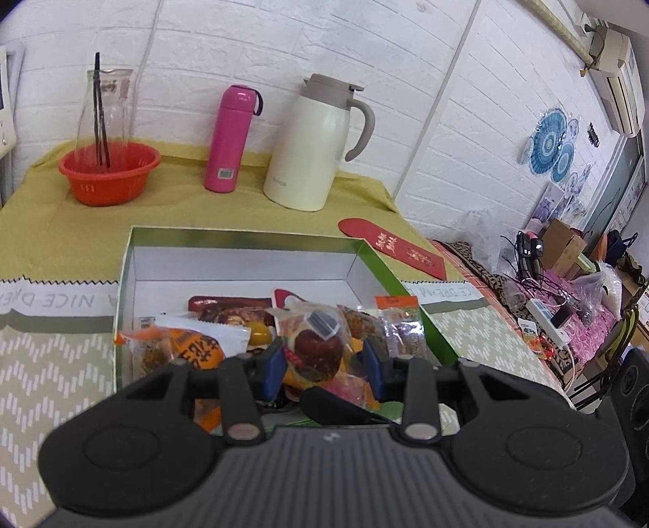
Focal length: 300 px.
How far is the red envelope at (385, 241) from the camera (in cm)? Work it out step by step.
Real size: about 22.9 cm
Edges: (341, 220), (446, 271)
Size in the image = sqrt((446 - 341)^2 + (271 - 220)^2) = 117 px
Distance = focal length * real size / size in the image = 300 * 22.9 / 117 = 58.7 cm
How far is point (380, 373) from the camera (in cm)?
10.5
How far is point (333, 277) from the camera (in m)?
0.403
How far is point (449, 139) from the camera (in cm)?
75.2
